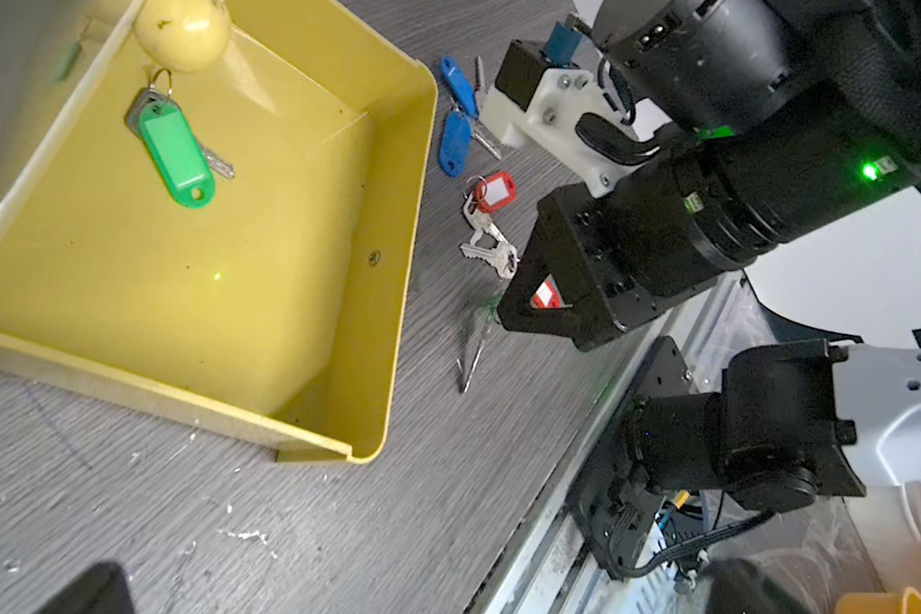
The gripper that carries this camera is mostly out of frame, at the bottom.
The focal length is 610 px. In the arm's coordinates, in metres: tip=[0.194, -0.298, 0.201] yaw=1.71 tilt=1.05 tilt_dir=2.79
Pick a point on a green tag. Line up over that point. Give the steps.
Green tag: at (167, 134)
Going straight down, the gripper lands at: (94, 560)
Gap right in the picture ~ -0.006 m, ignoring height (the point only appears right of the landing spot because of the viewpoint)
Gap up in the picture ~ 0.165 m
Picture right, in the arm's axes = (cos(yaw), sin(yaw)) = (cos(1.71), sin(1.71)) = (-0.139, 0.990)
Picture up, in the arm's axes = (-sin(yaw), cos(yaw)) = (-0.990, -0.139)
Move = gap right * picture right + gap up * picture up = -0.006 * (-0.139, 0.990) + 0.165 * (-0.990, -0.139) = (-0.163, -0.029) m
Target = tip + move = (0.194, -0.298) + (-0.163, -0.029) = (0.031, -0.327) m
Distance to move = sqrt((-0.163)**2 + (-0.029)**2) = 0.166 m
Lined up to begin with (within 0.02 m)? 0.166 >= 0.02, so no
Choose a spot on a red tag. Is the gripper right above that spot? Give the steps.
Red tag: at (497, 190)
Going straight down, the gripper lands at: (94, 560)
Gap right in the picture ~ 0.229 m
Gap up in the picture ~ 0.225 m
Picture right, in the arm's axes = (cos(yaw), sin(yaw)) = (cos(1.71), sin(1.71)) = (-0.139, 0.990)
Picture up, in the arm's axes = (-sin(yaw), cos(yaw)) = (-0.990, -0.139)
Move = gap right * picture right + gap up * picture up = 0.229 * (-0.139, 0.990) + 0.225 * (-0.990, -0.139) = (-0.255, 0.195) m
Target = tip + move = (0.194, -0.298) + (-0.255, 0.195) = (-0.061, -0.103) m
Distance to move = sqrt((-0.255)**2 + 0.195**2) = 0.321 m
Lined up (within 0.02 m)? 0.321 >= 0.02, so no
